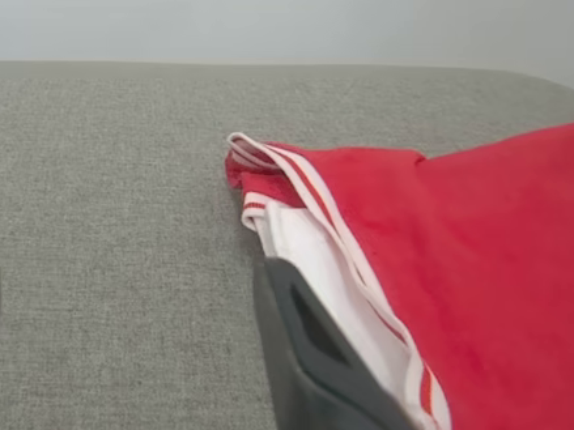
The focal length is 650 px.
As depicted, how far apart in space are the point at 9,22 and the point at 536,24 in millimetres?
469

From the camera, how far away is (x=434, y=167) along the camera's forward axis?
265mm

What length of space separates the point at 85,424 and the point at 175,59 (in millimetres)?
445

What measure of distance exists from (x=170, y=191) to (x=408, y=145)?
133 millimetres

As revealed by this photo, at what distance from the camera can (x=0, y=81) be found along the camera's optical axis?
1.159ft

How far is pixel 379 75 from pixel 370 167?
0.191 m

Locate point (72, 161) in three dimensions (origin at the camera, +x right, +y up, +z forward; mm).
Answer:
(-96, 24, 277)

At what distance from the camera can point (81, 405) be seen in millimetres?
181

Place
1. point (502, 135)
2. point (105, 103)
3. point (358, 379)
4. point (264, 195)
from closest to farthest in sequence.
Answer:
1. point (358, 379)
2. point (264, 195)
3. point (105, 103)
4. point (502, 135)

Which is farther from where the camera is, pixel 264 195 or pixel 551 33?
pixel 551 33

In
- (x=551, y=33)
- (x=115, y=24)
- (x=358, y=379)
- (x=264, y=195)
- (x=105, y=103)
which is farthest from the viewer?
(x=551, y=33)

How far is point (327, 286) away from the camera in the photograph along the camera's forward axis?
0.685 feet

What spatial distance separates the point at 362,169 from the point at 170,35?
0.360 meters

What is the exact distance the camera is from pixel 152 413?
0.605ft

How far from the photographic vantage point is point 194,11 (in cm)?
55.4

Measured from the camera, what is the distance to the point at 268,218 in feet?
0.723

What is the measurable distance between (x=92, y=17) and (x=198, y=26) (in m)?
0.094

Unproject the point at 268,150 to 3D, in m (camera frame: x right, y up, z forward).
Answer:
(-0.007, 0.024, 0.242)

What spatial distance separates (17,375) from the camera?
18.4cm

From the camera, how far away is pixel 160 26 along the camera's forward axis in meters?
0.555

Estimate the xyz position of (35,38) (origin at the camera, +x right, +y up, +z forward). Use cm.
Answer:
(-22.0, 15.7, 53.6)

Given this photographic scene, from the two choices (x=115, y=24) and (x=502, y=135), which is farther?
(x=115, y=24)
